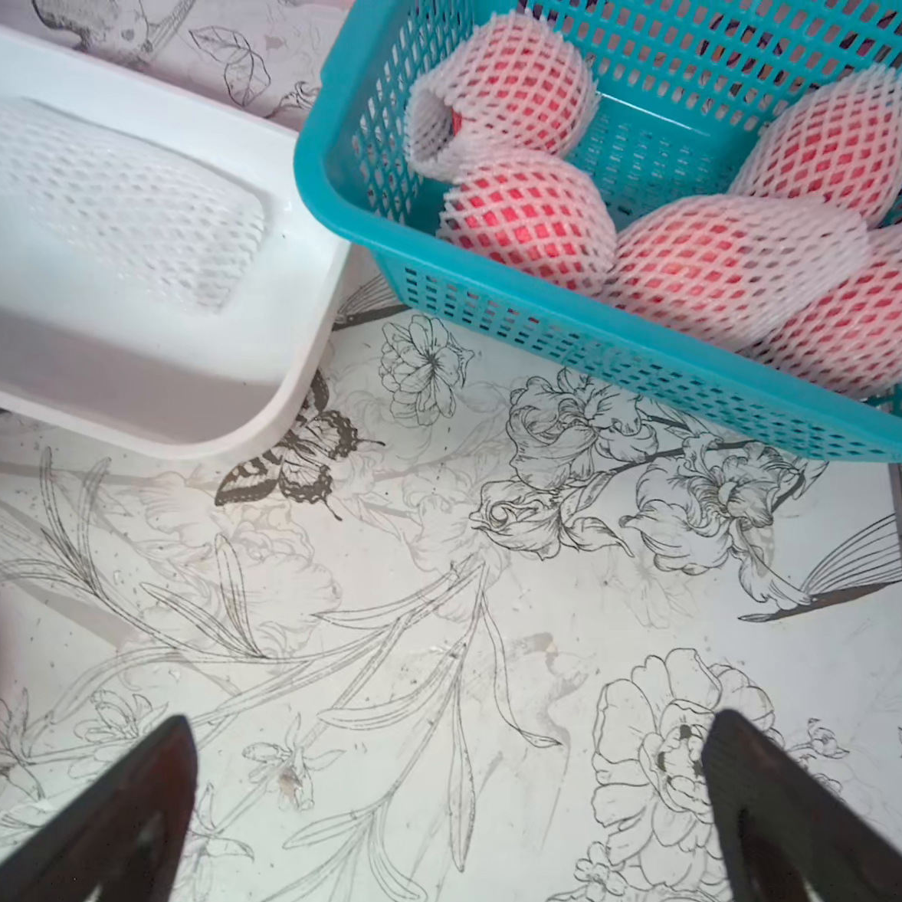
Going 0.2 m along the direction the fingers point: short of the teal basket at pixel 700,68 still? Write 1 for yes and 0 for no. 1
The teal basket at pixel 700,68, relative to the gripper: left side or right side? right
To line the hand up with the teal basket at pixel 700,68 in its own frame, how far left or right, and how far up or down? right 0.156 m, up 0.144 m
